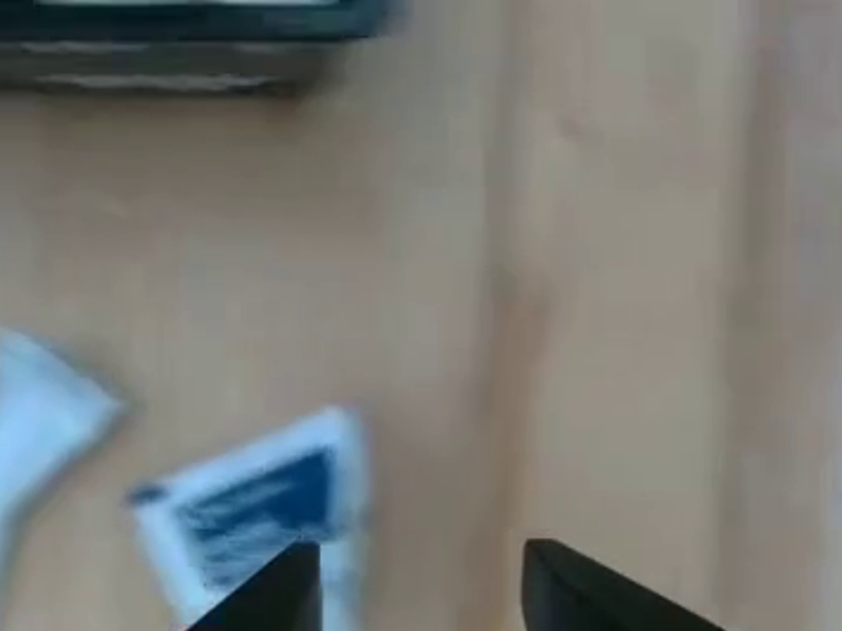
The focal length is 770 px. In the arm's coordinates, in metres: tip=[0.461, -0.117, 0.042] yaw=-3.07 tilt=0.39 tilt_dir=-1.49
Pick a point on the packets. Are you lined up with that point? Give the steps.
Packets: at (257, 511)
Going straight down, the gripper lands at: (397, 536)
Gap right in the image ≈ -0.028 m
Gap up in the image ≈ 0.005 m
Image right, in the arm's axes = (cos(yaw), sin(yaw)) = (cos(-3.07), sin(-3.07)) = (-0.997, -0.072)
Image up, in the arm's axes = (-sin(yaw), cos(yaw)) = (0.072, -0.997)
Move = gap right × image right + gap up × image up = -0.028 × (-0.997, -0.072) + 0.005 × (0.072, -0.997) = (0.028, -0.003) m
Target = tip + move = (0.461, -0.117) + (0.028, -0.003) = (0.489, -0.120) m
Distance to move = √(0.028² + (-0.003)²) = 0.028 m
Lined up (within 0.02 m)? 0.028 ≥ 0.02, so no
